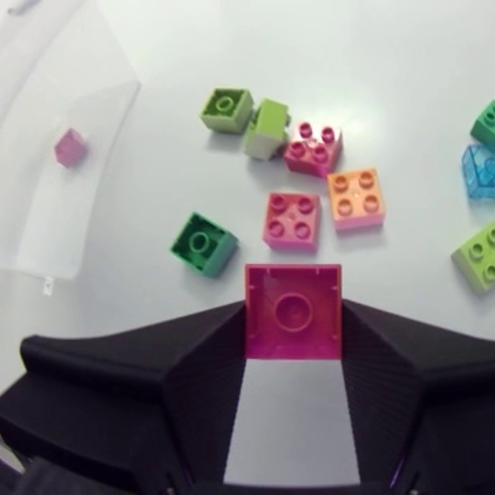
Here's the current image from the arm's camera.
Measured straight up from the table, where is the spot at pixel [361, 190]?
19 mm
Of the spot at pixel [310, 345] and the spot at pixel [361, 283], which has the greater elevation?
The spot at pixel [310, 345]
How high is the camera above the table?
193 mm
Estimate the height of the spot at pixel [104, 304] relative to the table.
0 mm
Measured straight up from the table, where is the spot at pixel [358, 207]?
19 mm
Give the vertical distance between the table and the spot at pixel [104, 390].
156 mm
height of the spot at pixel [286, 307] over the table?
90 mm
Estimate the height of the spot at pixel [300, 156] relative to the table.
20 mm
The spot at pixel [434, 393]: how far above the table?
147 mm
